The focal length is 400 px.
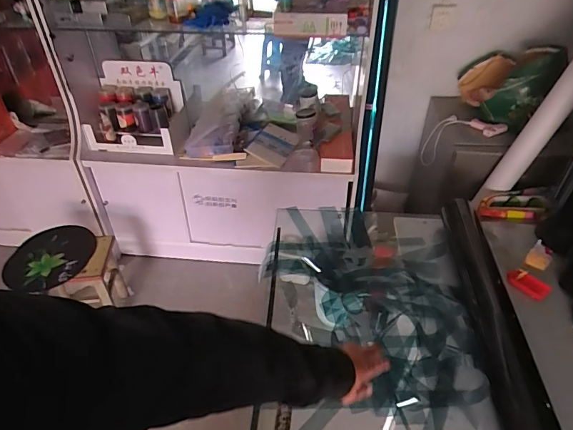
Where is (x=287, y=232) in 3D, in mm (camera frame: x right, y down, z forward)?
(2, 61, 1357)

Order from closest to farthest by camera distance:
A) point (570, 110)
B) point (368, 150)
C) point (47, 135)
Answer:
1. point (570, 110)
2. point (368, 150)
3. point (47, 135)

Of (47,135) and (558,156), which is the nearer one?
(558,156)

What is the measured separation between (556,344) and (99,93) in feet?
6.024

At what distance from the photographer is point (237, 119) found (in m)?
1.748

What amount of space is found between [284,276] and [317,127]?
79.4 cm

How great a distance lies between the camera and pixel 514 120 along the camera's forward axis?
1351mm

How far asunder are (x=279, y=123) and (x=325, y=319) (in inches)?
44.78

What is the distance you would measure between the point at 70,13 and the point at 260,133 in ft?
2.712

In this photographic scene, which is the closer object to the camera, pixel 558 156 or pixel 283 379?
pixel 283 379

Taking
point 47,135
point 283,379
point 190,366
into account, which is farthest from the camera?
point 47,135

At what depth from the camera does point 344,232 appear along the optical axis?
76.34 inches

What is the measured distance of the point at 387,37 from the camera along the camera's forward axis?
4.166 feet

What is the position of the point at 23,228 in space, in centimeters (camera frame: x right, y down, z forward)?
(-127.2, 6.6, 191.7)

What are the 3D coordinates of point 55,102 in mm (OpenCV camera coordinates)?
(-1194, -582, 2051)

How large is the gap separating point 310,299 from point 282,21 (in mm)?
858

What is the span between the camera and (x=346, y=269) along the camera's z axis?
3.576 ft

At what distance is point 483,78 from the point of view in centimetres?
149.2

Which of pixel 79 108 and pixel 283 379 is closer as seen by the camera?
pixel 283 379

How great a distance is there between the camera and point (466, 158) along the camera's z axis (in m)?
1.367

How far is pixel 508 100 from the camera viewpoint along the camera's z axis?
130.4 cm

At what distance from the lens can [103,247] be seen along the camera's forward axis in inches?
67.79

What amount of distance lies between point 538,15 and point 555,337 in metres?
1.082
